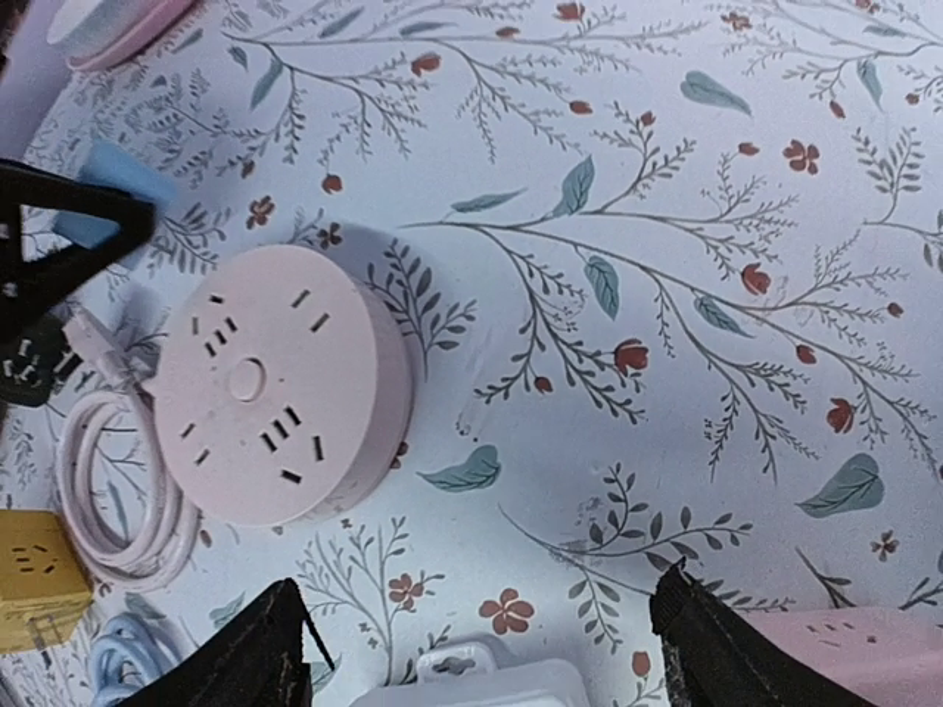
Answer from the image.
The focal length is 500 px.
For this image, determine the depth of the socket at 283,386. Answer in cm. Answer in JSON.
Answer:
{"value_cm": 15.5}
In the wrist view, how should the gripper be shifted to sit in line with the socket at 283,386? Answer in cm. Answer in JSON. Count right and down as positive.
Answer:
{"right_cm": -6.3, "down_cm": -1.0}
